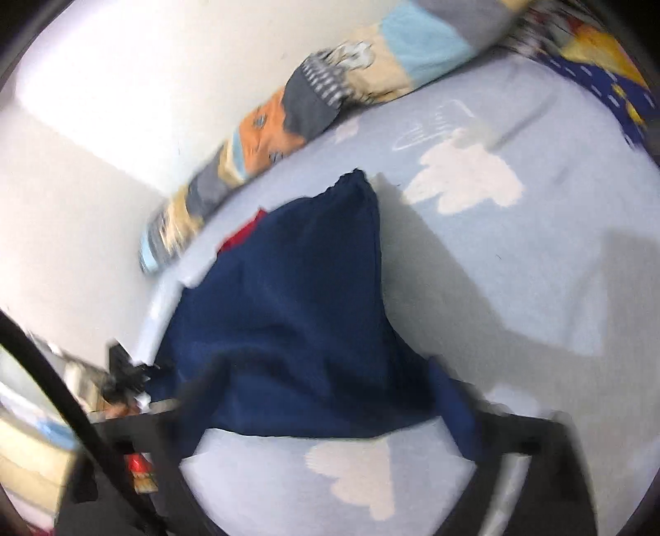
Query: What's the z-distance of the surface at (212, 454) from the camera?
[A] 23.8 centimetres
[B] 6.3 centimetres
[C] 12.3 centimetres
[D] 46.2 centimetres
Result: [A]
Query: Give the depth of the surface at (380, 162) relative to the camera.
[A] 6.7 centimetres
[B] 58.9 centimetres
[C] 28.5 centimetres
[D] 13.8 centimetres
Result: [C]
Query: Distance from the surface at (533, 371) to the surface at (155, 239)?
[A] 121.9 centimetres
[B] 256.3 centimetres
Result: [A]
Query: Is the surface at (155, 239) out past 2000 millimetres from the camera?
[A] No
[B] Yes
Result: [A]
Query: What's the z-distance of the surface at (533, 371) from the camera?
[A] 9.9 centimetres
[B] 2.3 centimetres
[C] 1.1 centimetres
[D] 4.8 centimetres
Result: [A]
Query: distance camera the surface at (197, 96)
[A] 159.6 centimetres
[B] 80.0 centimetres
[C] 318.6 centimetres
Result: [B]
